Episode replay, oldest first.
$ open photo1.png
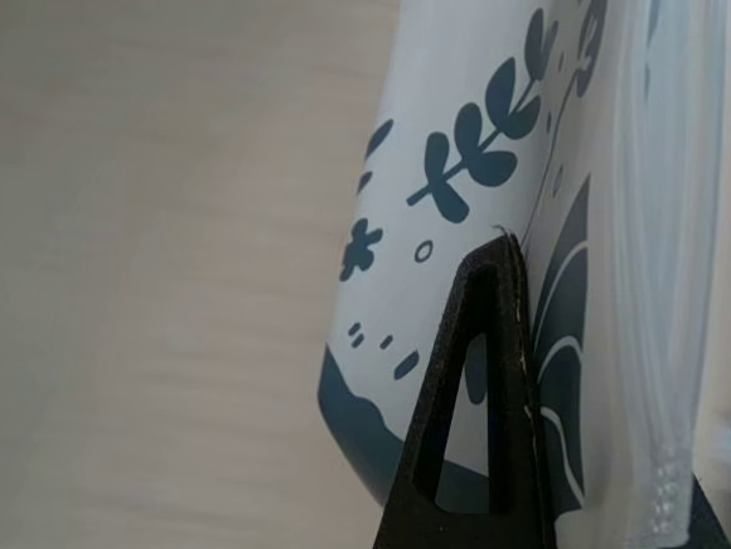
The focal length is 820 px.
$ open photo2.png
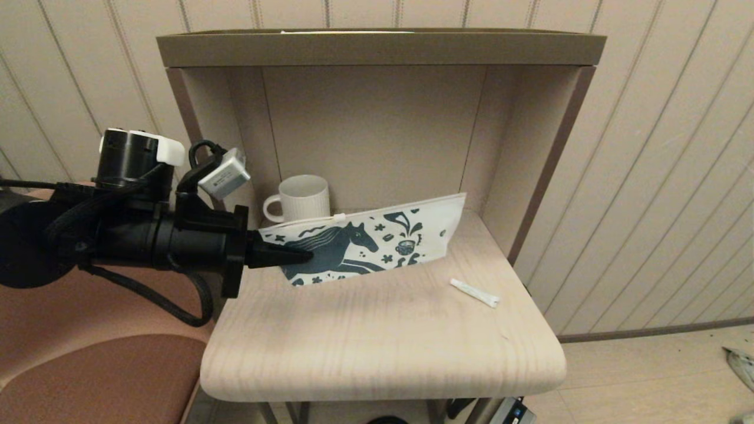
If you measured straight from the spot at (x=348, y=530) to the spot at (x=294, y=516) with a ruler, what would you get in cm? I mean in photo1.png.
~1.5 centimeters
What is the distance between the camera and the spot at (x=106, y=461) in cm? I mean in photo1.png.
~23.2 centimeters
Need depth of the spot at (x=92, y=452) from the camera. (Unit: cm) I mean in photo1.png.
~23.4 centimeters
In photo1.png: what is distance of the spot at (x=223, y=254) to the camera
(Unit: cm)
~26.9 centimeters
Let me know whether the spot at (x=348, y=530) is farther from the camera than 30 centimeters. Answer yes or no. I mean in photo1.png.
no
